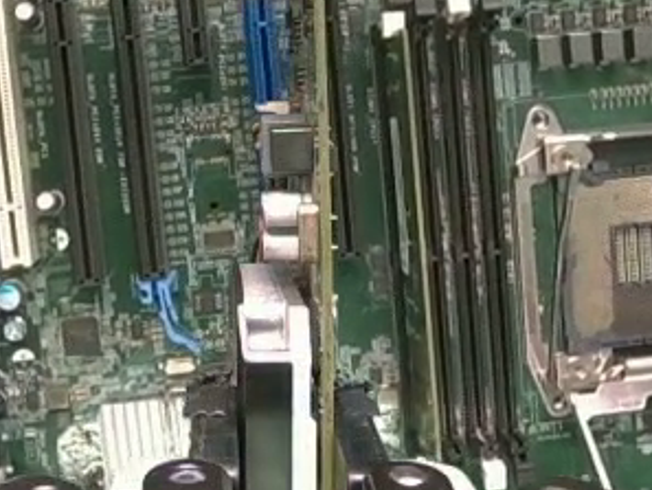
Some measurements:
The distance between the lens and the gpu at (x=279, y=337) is 14 cm.
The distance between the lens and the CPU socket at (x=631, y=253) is 30 cm.
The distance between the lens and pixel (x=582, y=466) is 31 cm.
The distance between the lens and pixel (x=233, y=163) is 27 cm.
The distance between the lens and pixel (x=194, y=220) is 27 cm.
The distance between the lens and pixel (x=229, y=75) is 27 cm.
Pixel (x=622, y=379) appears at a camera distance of 30 cm.
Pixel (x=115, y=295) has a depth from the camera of 28 cm.
